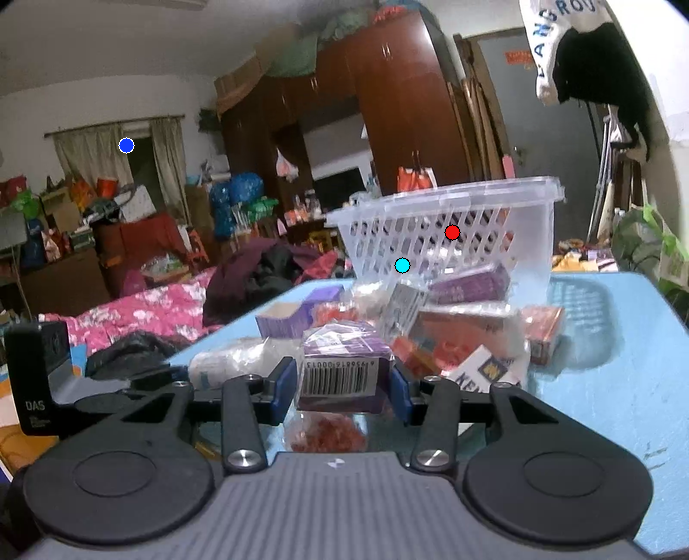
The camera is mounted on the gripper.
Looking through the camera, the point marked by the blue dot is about 2916 mm away.
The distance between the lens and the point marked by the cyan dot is 366 mm.
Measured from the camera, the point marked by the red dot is 309 mm away.
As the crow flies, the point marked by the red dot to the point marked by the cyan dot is 77 mm.
